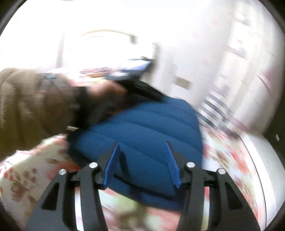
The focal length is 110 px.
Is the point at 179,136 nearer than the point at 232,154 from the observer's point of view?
Yes

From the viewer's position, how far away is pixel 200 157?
156 millimetres

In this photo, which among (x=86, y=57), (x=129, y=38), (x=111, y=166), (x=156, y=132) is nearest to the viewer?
(x=111, y=166)

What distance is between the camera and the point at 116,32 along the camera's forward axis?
0.988 m

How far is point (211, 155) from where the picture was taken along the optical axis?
0.958 feet

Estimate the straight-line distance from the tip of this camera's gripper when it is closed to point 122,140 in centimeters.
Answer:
3.2

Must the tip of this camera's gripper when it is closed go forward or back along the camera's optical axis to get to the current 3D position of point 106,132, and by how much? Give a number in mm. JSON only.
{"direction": "forward", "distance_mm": 22}

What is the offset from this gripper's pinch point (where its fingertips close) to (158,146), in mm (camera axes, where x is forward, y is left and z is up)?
(14, -21, -3)

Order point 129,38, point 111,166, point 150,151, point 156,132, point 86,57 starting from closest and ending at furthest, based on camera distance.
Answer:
point 111,166 < point 150,151 < point 156,132 < point 129,38 < point 86,57

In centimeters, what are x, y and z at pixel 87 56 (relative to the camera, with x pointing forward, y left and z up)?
(126.6, 79.6, 86.9)

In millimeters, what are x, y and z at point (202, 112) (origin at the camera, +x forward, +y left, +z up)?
(807, -488, 33)

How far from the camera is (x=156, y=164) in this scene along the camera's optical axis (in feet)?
0.429

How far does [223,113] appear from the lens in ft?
2.097

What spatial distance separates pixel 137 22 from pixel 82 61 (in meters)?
0.964

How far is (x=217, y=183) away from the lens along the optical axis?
0.049 meters

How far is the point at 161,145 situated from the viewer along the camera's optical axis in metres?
0.144

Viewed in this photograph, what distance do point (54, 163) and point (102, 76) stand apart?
984 millimetres

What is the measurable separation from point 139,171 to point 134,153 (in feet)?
0.080

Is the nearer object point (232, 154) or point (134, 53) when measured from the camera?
point (232, 154)

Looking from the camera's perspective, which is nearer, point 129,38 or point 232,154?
point 232,154

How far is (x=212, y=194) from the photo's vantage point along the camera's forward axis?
4.9 centimetres

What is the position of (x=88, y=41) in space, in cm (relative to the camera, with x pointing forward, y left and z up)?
(114.9, 76.0, 107.7)

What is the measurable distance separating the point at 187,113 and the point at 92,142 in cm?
20.9

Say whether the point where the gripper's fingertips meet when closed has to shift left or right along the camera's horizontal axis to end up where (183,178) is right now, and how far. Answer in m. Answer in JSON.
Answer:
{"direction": "right", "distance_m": 0.026}

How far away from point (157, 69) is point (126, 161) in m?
1.122

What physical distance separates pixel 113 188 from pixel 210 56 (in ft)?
4.007

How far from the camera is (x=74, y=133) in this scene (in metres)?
0.155
